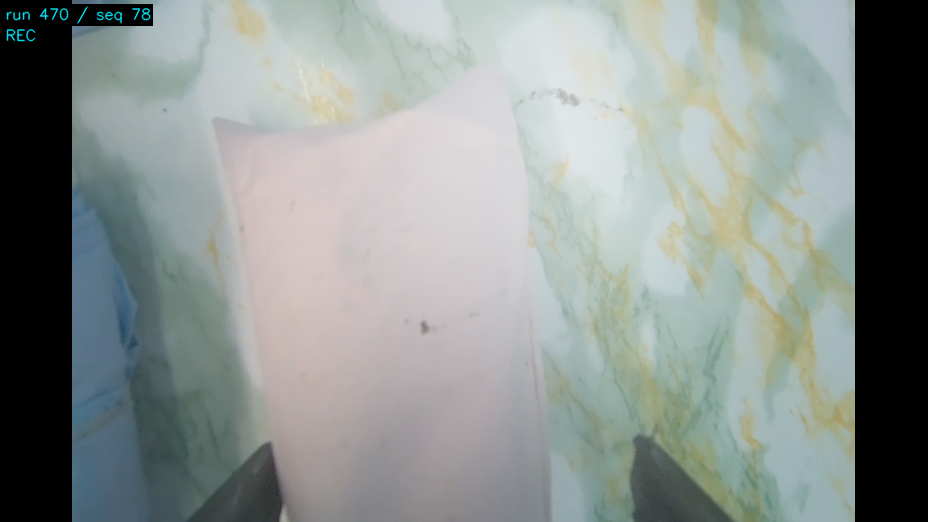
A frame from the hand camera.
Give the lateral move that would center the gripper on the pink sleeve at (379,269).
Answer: 13 mm to the left
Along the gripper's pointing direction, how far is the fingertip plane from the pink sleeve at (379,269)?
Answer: approximately 6 mm
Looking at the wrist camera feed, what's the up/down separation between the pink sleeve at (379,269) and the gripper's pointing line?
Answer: 44 mm up
